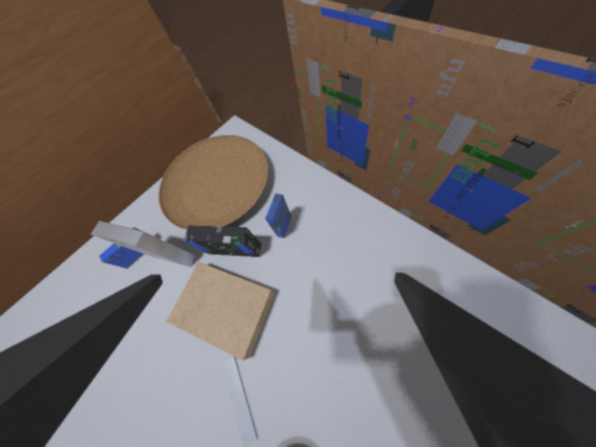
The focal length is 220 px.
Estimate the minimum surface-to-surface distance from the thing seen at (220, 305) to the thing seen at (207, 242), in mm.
approximately 16 mm
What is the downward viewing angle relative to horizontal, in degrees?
approximately 64 deg
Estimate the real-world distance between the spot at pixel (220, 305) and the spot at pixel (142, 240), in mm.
approximately 119 mm
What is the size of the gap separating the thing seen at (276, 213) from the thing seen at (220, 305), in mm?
approximately 75 mm
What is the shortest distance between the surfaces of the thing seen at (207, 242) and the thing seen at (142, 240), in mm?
approximately 21 mm
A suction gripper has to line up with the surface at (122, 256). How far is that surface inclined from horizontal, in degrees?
approximately 90 deg
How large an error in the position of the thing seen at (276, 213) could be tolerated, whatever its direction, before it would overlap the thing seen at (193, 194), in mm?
approximately 43 mm
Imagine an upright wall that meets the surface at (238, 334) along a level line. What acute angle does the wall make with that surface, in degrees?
approximately 90 deg
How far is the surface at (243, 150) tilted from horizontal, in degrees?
approximately 29 deg
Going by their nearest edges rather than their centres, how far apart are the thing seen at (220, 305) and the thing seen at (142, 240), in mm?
approximately 23 mm
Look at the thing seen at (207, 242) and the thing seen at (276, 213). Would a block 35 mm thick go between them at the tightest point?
no
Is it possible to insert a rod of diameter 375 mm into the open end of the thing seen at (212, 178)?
no
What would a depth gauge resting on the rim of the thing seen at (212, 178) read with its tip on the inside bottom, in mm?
approximately 20 mm
